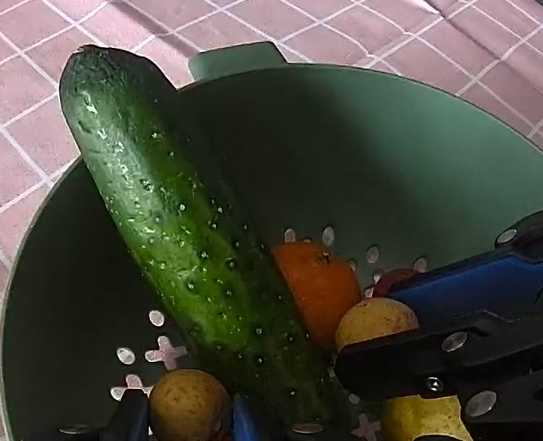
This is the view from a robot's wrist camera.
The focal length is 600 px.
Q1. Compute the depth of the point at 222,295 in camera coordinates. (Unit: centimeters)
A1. roughly 16.3cm

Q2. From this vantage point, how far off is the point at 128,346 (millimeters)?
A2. roughly 208mm

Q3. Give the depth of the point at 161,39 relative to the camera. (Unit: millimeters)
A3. roughly 323mm

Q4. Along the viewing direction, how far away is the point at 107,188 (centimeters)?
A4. roughly 15.7cm

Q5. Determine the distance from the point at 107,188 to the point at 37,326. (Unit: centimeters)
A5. roughly 4.2cm

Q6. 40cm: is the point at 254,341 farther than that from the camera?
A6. no

